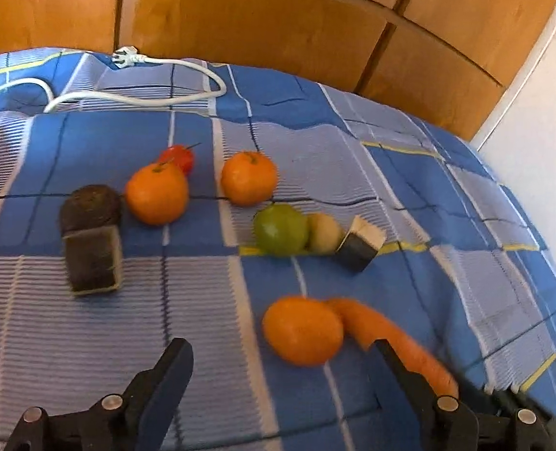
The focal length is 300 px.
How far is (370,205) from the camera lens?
0.248 metres

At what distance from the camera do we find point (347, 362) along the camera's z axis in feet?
0.478

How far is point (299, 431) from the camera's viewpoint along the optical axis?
4.46 inches

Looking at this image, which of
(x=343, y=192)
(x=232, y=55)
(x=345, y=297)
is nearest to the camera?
(x=345, y=297)

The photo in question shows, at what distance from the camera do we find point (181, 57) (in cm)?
35.7

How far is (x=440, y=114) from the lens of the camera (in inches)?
21.32

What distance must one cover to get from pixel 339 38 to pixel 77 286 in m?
0.462

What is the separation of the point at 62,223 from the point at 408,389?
0.179 m

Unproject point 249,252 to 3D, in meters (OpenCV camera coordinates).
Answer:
(-0.018, 0.016, 0.181)

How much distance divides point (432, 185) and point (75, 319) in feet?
1.170

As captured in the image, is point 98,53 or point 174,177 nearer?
point 174,177

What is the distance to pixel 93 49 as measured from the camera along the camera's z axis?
29.7 cm

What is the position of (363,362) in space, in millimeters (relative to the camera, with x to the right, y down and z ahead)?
(49, 75, 149)

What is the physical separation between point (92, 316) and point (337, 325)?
12.3cm

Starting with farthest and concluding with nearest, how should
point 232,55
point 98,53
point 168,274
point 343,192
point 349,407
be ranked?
1. point 232,55
2. point 98,53
3. point 343,192
4. point 168,274
5. point 349,407

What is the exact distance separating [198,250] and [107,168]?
0.097 m

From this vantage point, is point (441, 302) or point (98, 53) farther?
point (98, 53)

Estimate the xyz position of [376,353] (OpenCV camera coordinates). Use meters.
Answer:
(0.037, 0.047, 0.098)

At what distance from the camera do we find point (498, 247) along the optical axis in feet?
0.966

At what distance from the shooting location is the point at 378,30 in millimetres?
384

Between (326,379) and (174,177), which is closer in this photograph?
(326,379)

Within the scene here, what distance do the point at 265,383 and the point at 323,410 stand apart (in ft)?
0.107

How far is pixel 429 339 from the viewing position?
170 mm
